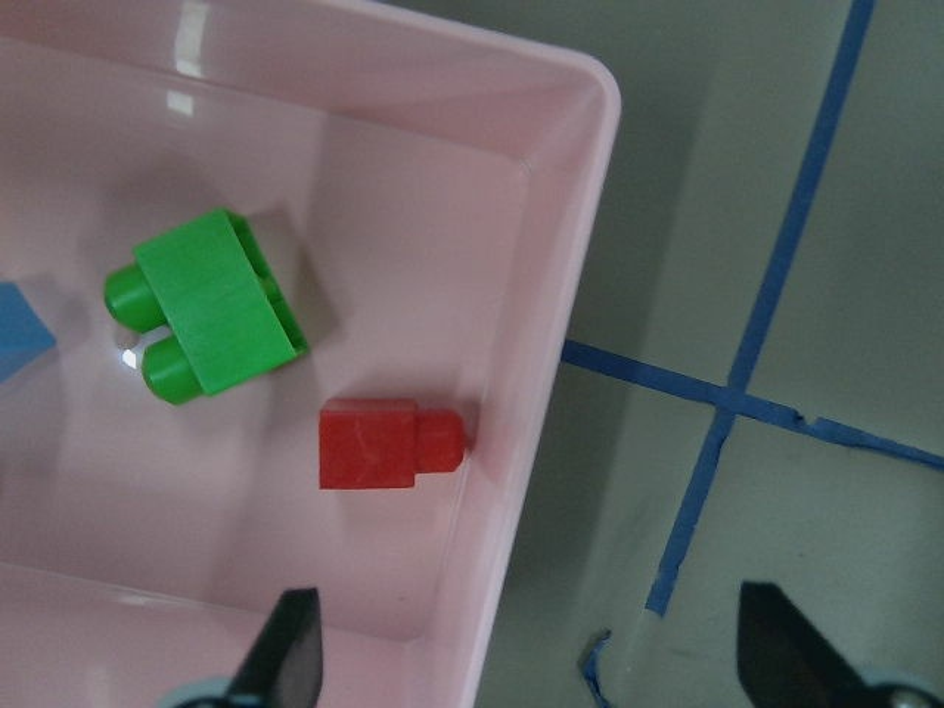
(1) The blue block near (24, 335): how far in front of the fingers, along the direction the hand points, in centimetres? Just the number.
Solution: 11.7
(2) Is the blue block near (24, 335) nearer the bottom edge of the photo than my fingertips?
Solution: no
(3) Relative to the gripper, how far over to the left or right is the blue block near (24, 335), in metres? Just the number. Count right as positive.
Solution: -0.191
